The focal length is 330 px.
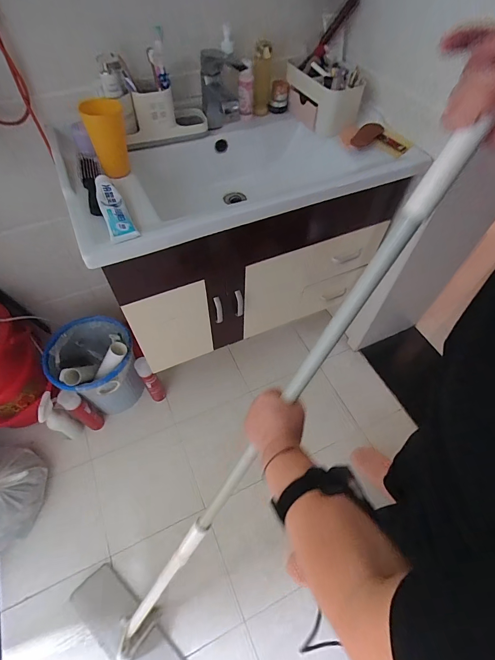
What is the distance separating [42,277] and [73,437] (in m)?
0.571

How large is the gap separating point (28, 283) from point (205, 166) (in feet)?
2.343

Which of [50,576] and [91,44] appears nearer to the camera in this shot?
[91,44]

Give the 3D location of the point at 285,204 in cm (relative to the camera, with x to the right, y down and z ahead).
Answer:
(8.0, -26.7, 70.7)

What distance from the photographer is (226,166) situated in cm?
94.9

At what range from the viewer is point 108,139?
2.402ft

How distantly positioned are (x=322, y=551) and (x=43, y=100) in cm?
98.4

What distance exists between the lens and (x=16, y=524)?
1006mm

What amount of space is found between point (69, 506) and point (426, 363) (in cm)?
143.1

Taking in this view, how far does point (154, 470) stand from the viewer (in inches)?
46.27

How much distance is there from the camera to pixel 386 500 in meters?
1.025

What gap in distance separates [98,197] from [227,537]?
3.459ft

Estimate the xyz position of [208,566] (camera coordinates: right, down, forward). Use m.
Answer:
(-0.119, 0.726, 1.017)

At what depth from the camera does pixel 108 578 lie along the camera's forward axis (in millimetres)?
950

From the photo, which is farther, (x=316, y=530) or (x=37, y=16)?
(x=37, y=16)

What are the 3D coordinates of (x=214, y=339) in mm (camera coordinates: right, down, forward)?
(-103, 30, 1032)

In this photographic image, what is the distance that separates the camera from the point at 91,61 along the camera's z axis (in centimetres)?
68.6

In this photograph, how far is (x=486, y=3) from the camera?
81.3cm

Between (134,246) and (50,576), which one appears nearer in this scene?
(134,246)

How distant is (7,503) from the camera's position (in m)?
0.987

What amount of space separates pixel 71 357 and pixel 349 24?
51.00 inches

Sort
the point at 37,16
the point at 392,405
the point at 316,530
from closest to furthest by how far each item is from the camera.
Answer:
the point at 316,530
the point at 37,16
the point at 392,405

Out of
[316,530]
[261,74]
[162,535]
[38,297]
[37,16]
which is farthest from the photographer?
[38,297]
